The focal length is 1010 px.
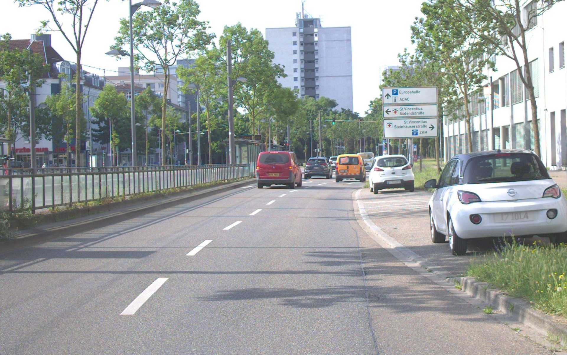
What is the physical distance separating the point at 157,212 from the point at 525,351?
19469 millimetres

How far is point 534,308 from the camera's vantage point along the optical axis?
884cm

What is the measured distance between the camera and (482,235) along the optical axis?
14231 millimetres

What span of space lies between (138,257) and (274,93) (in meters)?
60.5

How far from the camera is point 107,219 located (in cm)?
2321

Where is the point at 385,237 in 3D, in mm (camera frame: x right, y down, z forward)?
(1896, 1154, 18405)

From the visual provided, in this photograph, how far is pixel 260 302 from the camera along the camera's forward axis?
418 inches

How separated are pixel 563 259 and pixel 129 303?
447 centimetres

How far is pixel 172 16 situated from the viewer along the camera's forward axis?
37521 mm

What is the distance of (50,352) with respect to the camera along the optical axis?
8067mm

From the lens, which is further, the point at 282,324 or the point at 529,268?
the point at 529,268

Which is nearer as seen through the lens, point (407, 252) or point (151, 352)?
point (151, 352)

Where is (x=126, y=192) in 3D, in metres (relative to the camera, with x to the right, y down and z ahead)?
(-4.30, 0.51, 28.08)

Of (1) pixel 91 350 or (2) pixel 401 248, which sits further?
(2) pixel 401 248

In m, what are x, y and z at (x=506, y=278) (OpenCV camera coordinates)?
(2.26, 1.05, 10.20)

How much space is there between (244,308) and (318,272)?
10.7 feet

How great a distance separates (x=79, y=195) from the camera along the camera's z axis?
23.6 m

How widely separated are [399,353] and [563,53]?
50441 millimetres

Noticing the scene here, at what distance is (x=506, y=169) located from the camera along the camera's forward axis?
14266 millimetres

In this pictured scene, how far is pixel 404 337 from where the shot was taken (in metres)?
8.57

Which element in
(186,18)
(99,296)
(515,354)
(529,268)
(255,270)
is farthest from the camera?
(186,18)

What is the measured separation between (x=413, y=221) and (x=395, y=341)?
45.7ft

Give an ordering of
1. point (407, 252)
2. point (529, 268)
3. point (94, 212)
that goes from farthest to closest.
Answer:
point (94, 212) > point (407, 252) > point (529, 268)
